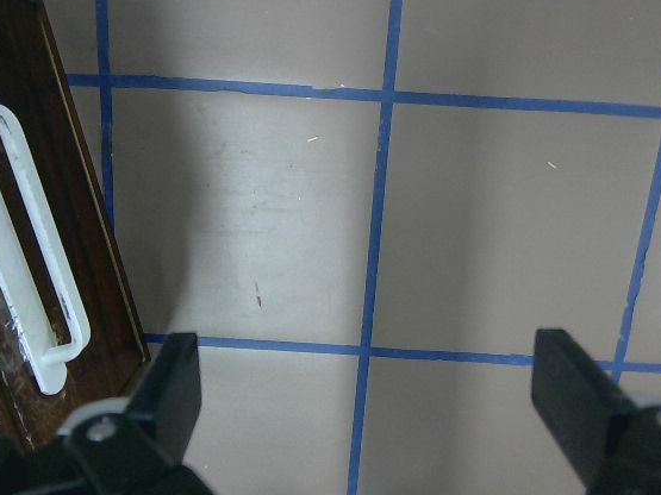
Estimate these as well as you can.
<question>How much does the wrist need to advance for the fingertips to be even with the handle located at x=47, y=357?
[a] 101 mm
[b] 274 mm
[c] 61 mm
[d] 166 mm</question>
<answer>d</answer>
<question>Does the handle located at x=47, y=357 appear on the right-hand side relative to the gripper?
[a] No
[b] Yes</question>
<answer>a</answer>
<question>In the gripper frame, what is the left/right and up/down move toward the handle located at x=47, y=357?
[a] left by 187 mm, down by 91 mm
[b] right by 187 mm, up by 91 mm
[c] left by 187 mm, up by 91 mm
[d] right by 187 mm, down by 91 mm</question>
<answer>a</answer>
